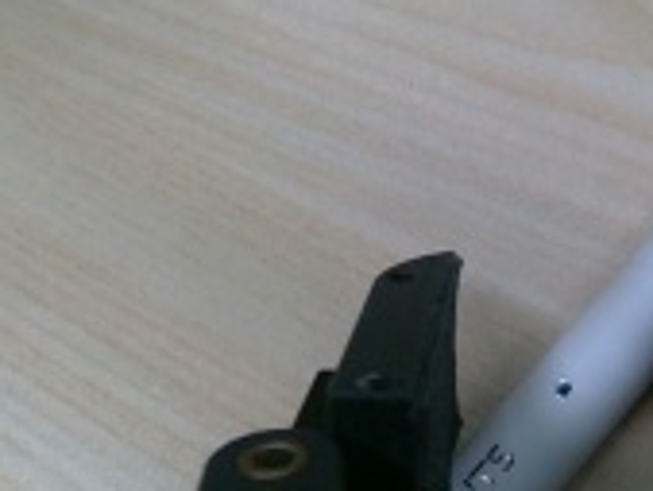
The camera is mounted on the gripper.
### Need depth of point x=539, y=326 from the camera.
11.4 cm

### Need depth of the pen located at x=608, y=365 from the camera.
9.2 cm

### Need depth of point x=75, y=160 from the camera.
14.2 cm

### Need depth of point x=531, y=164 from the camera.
12.5 cm

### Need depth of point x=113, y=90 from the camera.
14.7 cm

